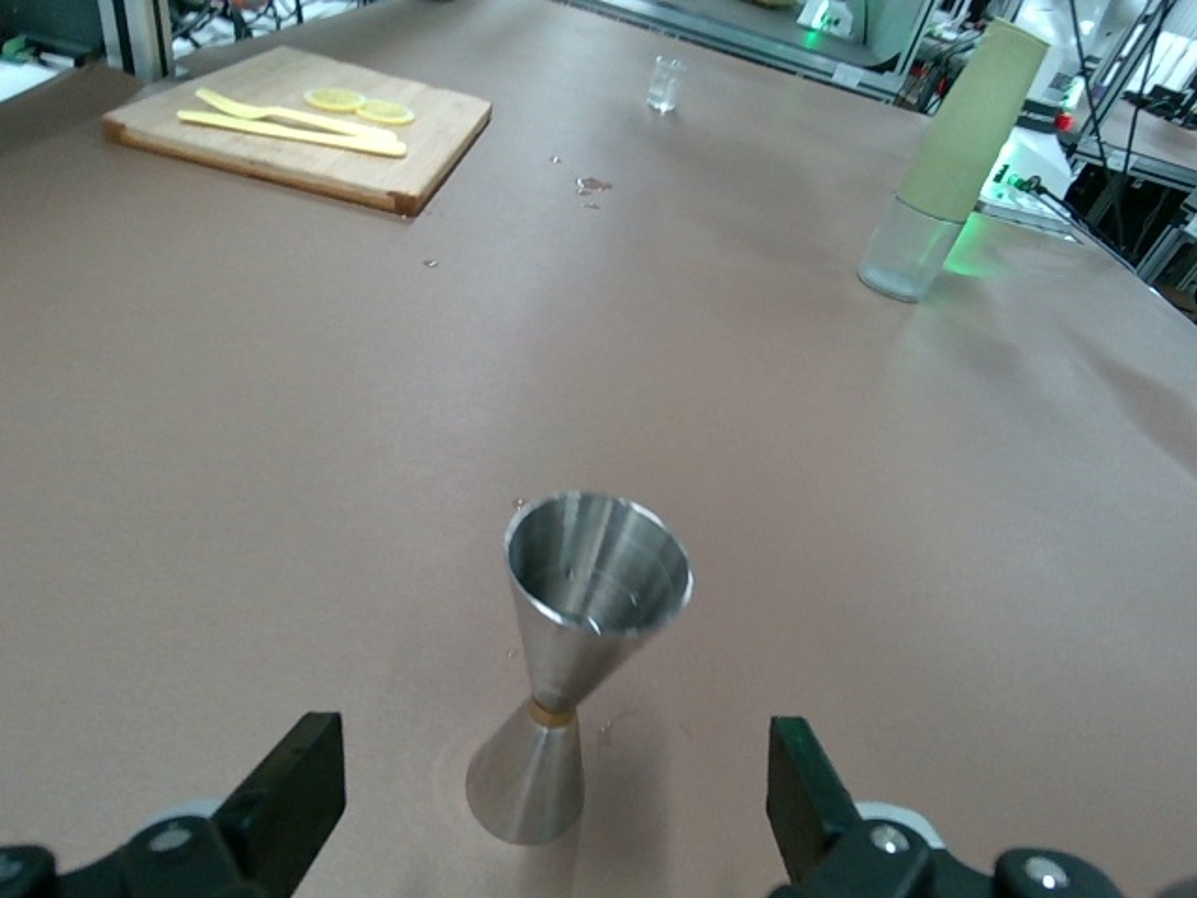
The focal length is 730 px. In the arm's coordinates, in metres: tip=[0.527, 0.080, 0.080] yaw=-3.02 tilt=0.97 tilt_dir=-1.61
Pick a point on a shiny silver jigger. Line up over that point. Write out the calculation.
Shiny silver jigger: pixel (595, 565)
Spot straight below the gripper: (506, 883)
Offset right in the image ~ 0.008 m
Offset up in the image ~ 0.050 m
Image right, in the arm's axes = (cos(yaw), sin(yaw)) = (cos(-3.02), sin(-3.02)) = (-0.993, -0.121)
Image up, in the arm's axes = (-sin(yaw), cos(yaw)) = (0.121, -0.993)
Move = offset right * image right + offset up * image up = 0.008 * (-0.993, -0.121) + 0.050 * (0.121, -0.993) = (-0.002, -0.051) m
Goal = tip + move = (0.527, 0.080) + (-0.002, -0.051) = (0.525, 0.029) m
Length of the move = sqrt((-0.002)**2 + (-0.051)**2) = 0.051 m
Already lined up (within 0.02 m)? 0.051 >= 0.02, so no
